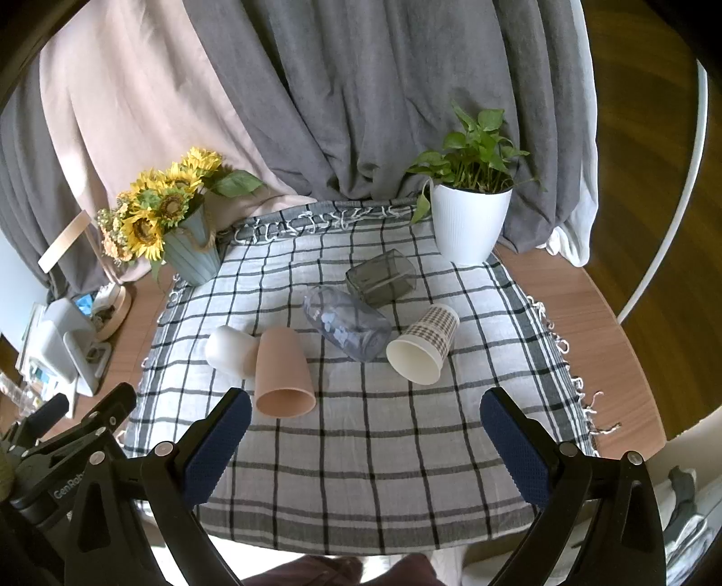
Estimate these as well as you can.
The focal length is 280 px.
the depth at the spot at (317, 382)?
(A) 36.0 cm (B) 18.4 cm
A
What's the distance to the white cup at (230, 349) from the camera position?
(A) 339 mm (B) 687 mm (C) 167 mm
A
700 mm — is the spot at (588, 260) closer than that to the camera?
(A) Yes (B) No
A
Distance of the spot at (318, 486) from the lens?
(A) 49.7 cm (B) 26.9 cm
B
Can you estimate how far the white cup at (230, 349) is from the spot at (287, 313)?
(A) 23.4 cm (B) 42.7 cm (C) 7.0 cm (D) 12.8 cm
D
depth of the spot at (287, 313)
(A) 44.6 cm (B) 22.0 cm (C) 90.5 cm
A
